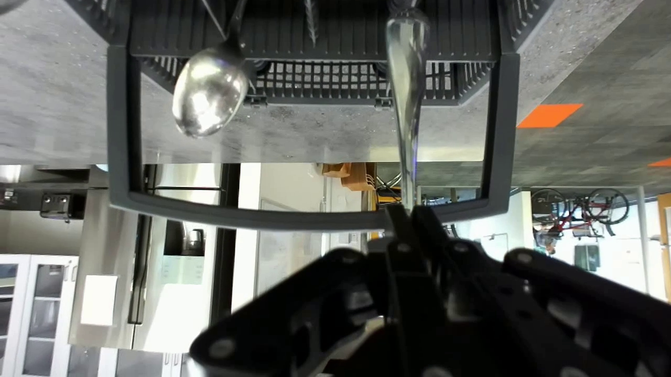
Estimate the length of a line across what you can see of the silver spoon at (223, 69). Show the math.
Actual size ≈ 3.3 cm
Opposite edges: (190, 59), (248, 78)
Apparent size = √((248 − 190)² + (78 − 59)²) = 61 px
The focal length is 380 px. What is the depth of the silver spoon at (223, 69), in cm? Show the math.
Depth = focal length × actual size ÷ apparent size = 380 × 3.3 ÷ 61 = 20.6 cm
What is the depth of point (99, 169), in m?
2.739
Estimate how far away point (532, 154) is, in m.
4.749
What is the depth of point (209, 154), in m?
1.056
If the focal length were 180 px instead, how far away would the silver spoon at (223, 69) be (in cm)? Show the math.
Depth = focal length × actual size ÷ apparent size = 180 × 3.3 ÷ 61 = 9.7 cm
